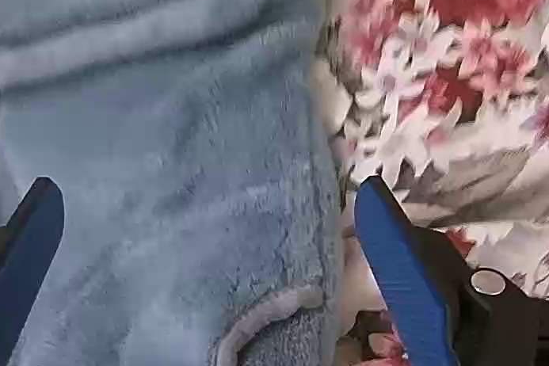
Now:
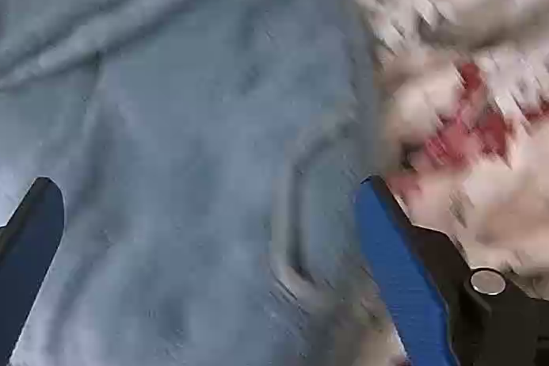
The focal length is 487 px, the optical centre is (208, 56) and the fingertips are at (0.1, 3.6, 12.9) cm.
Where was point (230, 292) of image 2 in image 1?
out of view
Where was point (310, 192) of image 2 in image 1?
out of view
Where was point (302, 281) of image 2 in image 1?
out of view
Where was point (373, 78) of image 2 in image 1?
[339, 231]
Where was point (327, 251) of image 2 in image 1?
out of view
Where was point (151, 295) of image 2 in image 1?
out of view
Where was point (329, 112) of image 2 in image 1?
[283, 278]
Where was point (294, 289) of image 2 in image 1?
out of view
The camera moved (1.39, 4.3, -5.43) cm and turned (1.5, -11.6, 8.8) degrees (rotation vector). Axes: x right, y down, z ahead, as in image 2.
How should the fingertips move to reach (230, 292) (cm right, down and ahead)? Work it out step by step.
In image 1: out of view, so can't triangulate
Estimated depth ≈ 14.4 cm
Right of the camera ≈ 0.7 cm
Down from the camera ≈ 7.6 cm
Offset = (right, down, depth) - fingertips = (0.7, 7.6, 14.4) - (0.1, 3.6, 12.9) = (0.6, 4.0, 1.5) cm
Between the fingers? no
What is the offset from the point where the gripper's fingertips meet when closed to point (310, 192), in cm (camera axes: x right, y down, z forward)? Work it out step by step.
In image 1: out of view, so can't triangulate
Estimated depth ≈ 15.6 cm
Right of the camera ≈ 3.4 cm
Down from the camera ≈ 4.6 cm
Offset = (right, down, depth) - fingertips = (3.4, 4.6, 15.6) - (0.1, 3.6, 12.9) = (3.3, 1.0, 2.7) cm
Between the fingers? no
